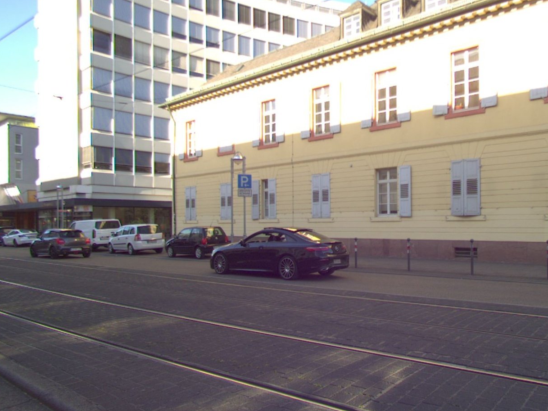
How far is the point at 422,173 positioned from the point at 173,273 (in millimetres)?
9921

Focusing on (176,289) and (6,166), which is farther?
(6,166)

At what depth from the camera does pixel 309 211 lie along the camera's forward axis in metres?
21.4

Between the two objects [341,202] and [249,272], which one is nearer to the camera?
[249,272]

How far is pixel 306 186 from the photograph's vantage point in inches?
847

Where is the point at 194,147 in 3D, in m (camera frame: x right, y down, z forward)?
(-4.77, -3.43, 28.56)

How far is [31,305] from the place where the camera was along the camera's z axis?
28.7ft

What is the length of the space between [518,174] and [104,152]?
34363 millimetres

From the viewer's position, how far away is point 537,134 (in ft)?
46.3

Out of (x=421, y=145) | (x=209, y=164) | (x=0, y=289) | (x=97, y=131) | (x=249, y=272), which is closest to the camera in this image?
(x=0, y=289)

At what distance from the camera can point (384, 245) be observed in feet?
60.1

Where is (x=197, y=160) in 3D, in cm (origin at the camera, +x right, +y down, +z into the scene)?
(-450, -261, 2798)

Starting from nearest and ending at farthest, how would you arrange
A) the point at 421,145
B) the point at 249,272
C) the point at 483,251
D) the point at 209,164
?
the point at 249,272 < the point at 483,251 < the point at 421,145 < the point at 209,164

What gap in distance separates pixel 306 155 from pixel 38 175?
113 feet

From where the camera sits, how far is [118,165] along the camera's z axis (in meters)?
41.0

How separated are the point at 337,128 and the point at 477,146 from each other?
256 inches

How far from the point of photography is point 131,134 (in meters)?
41.9

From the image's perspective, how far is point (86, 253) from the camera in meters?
23.3

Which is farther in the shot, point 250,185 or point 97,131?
point 97,131

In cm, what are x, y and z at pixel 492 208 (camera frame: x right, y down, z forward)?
(775, 9, 1514)

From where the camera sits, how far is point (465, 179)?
15.7 meters

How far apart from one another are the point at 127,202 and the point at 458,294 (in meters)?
34.8

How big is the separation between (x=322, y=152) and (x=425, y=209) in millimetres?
5862
